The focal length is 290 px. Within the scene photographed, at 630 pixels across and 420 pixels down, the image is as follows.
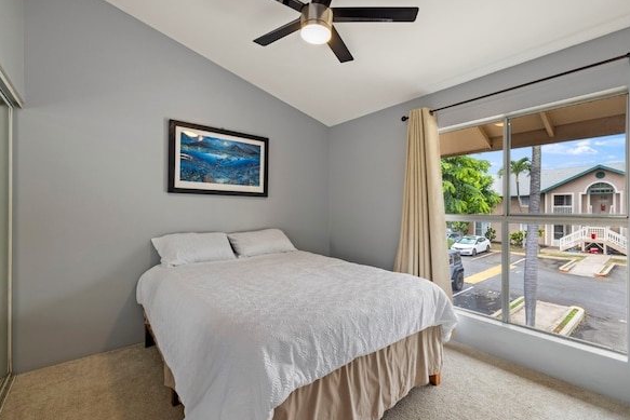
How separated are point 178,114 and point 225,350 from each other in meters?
2.41

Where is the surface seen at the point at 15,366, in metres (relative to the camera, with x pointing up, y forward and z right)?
(-1.13, 2.14, -2.16)

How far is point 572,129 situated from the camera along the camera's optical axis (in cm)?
206

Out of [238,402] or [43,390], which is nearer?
[238,402]

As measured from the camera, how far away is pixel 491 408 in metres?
1.69

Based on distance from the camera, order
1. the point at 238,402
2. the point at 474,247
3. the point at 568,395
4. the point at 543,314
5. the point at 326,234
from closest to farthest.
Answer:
1. the point at 238,402
2. the point at 568,395
3. the point at 543,314
4. the point at 474,247
5. the point at 326,234

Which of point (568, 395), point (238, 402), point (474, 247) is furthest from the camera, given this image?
point (474, 247)

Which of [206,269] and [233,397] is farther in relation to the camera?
[206,269]

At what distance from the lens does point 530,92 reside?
84.9 inches

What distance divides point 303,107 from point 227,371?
3.17 metres

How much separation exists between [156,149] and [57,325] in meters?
1.61

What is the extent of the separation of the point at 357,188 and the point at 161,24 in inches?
101

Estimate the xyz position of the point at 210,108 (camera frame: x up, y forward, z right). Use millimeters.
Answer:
(1057, 3002, -1082)

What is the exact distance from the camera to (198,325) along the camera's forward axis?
4.53 ft

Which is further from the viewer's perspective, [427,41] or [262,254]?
[262,254]

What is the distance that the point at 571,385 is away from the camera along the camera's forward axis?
6.19 ft

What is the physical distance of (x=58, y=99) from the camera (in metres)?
2.29

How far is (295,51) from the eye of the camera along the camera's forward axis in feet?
8.67

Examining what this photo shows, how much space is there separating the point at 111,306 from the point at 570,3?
3971mm

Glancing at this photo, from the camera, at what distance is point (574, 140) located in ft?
6.74

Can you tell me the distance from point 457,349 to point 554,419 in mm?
844

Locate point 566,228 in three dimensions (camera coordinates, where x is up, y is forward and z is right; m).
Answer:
(-0.14, 2.08, 1.90)

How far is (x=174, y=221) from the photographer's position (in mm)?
2808
